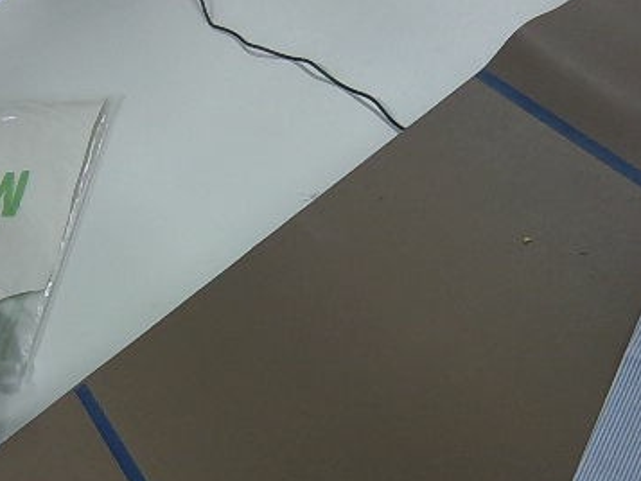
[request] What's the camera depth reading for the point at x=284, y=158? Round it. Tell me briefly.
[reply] Its depth is about 0.83 metres.
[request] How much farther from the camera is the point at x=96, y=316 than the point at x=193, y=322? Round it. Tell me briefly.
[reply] 0.16 metres.
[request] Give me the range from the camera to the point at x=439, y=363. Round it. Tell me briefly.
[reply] Estimated at 0.55 metres.
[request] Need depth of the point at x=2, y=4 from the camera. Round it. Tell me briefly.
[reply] Maybe 1.12 metres.
